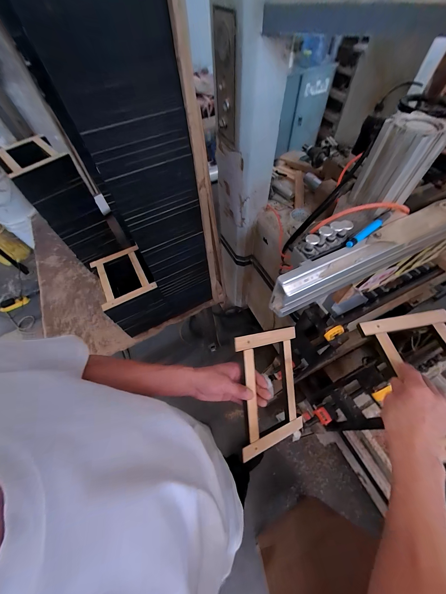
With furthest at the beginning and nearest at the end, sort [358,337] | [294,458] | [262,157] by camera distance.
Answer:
1. [294,458]
2. [358,337]
3. [262,157]

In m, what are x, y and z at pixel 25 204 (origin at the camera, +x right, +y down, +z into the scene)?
(-1.919, -0.902, 2.121)

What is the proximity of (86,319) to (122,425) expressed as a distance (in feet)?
2.790

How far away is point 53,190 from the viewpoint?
769mm

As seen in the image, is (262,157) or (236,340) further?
(262,157)

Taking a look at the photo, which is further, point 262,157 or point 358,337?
point 358,337

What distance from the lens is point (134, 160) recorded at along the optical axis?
41.6cm

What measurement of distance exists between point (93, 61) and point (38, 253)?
141.5 cm

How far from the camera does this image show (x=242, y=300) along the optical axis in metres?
1.598

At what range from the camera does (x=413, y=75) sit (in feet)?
2.562

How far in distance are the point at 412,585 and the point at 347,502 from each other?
1255 mm

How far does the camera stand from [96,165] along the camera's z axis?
397mm

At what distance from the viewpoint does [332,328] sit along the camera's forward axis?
546 millimetres

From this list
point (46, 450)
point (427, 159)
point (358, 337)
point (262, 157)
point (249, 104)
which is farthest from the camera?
point (358, 337)

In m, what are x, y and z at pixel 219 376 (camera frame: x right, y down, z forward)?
(-0.006, 0.151, 0.415)

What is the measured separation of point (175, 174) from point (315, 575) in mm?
1228

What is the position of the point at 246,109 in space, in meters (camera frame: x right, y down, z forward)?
(0.068, -0.534, 0.622)

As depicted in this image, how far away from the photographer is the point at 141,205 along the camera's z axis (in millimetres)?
482

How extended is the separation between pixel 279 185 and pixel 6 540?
1.111 m

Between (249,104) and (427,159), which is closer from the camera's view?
(427,159)

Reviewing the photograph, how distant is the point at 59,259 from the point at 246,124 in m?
1.194

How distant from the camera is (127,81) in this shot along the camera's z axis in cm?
30.1

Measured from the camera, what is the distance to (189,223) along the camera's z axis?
1.931ft
